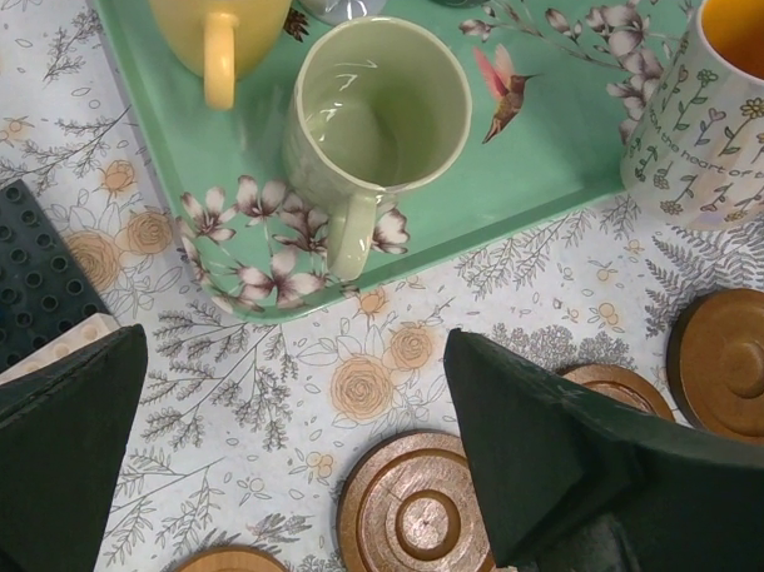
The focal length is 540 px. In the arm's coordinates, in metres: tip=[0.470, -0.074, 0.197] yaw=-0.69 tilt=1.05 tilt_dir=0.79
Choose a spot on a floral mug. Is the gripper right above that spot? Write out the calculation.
Floral mug: at (730, 137)
Spot straight below the gripper: (255, 357)
Error right in the image ≈ 0.230 m
Error up in the image ≈ 0.107 m
Image right, in the arm's axes = (cos(yaw), sin(yaw)) = (cos(-0.69), sin(-0.69)) = (0.771, -0.637)
Image up, in the arm's axes = (-sin(yaw), cos(yaw)) = (0.637, 0.771)
Move = error right * image right + error up * image up = 0.230 * (0.771, -0.637) + 0.107 * (0.637, 0.771) = (0.245, -0.064) m
New position = tip + move = (0.470, -0.074) + (0.245, -0.064) = (0.715, -0.138) m
Length of the move = sqrt(0.245^2 + (-0.064)^2) = 0.253 m
Lined up (within 0.02 m)? 0.253 >= 0.02, so no
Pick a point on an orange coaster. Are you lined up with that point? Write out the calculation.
Orange coaster: at (408, 516)
Spot straight below the gripper: (255, 357)
Error right in the image ≈ 0.093 m
Error up in the image ≈ -0.095 m
Image right, in the arm's axes = (cos(yaw), sin(yaw)) = (cos(-0.69), sin(-0.69)) = (0.771, -0.637)
Image up, in the arm's axes = (-sin(yaw), cos(yaw)) = (0.637, 0.771)
Move = error right * image right + error up * image up = 0.093 * (0.771, -0.637) + (-0.095) * (0.637, 0.771) = (0.011, -0.132) m
New position = tip + move = (0.470, -0.074) + (0.011, -0.132) = (0.481, -0.206) m
Length of the move = sqrt(0.011^2 + (-0.132)^2) = 0.132 m
Lined up (within 0.02 m)? 0.132 >= 0.02, so no
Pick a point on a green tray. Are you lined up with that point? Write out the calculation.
Green tray: at (575, 30)
Spot straight below the gripper: (255, 357)
Error right in the image ≈ 0.224 m
Error up in the image ≈ 0.230 m
Image right, in the arm's axes = (cos(yaw), sin(yaw)) = (cos(-0.69), sin(-0.69)) = (0.771, -0.637)
Image up, in the arm's axes = (-sin(yaw), cos(yaw)) = (0.637, 0.771)
Move = error right * image right + error up * image up = 0.224 * (0.771, -0.637) + 0.230 * (0.637, 0.771) = (0.319, 0.035) m
New position = tip + move = (0.470, -0.074) + (0.319, 0.035) = (0.789, -0.039) m
Length of the move = sqrt(0.319^2 + 0.035^2) = 0.321 m
Lined up (within 0.02 m)? 0.321 >= 0.02, so no
